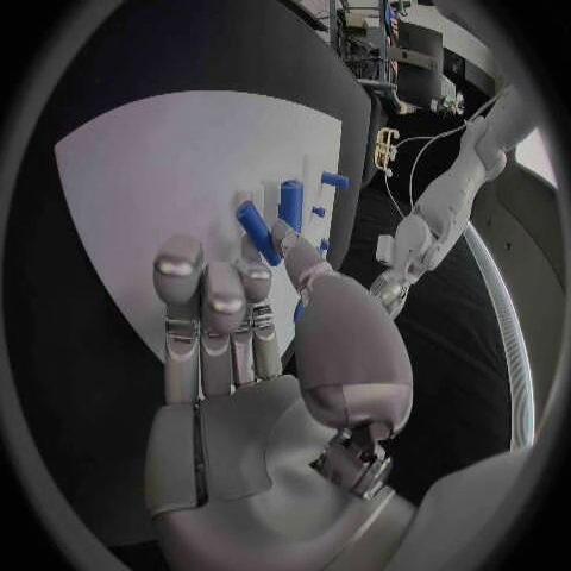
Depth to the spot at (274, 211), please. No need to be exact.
Looks like 17 cm.
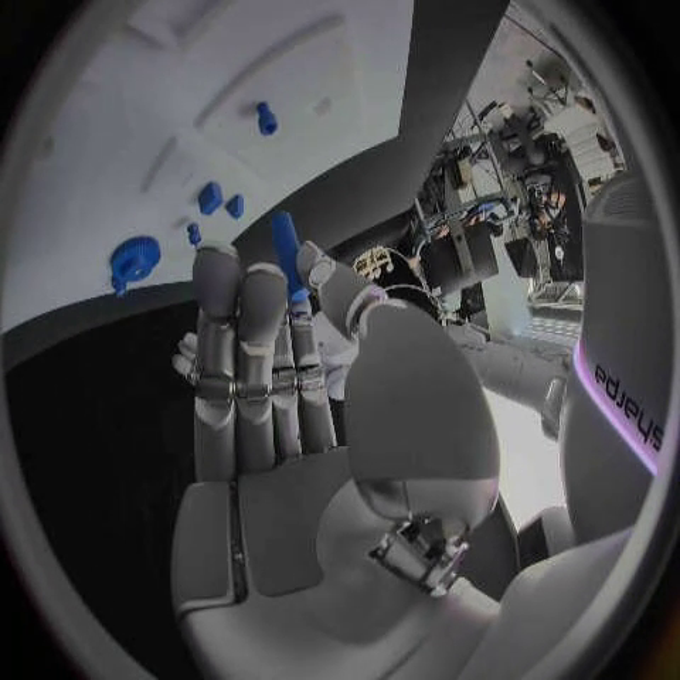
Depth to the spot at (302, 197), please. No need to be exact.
Looks like 27 cm.
